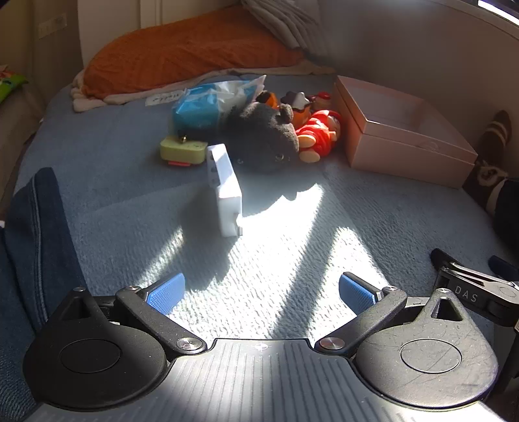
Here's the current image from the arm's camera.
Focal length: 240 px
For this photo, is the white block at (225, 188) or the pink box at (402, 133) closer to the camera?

white block

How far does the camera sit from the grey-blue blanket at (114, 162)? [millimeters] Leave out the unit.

257

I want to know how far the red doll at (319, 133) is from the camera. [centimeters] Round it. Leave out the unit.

27

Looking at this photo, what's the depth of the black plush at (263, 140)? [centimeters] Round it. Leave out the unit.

24

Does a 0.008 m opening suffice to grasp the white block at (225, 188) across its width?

no

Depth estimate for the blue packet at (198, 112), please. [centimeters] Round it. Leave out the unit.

25

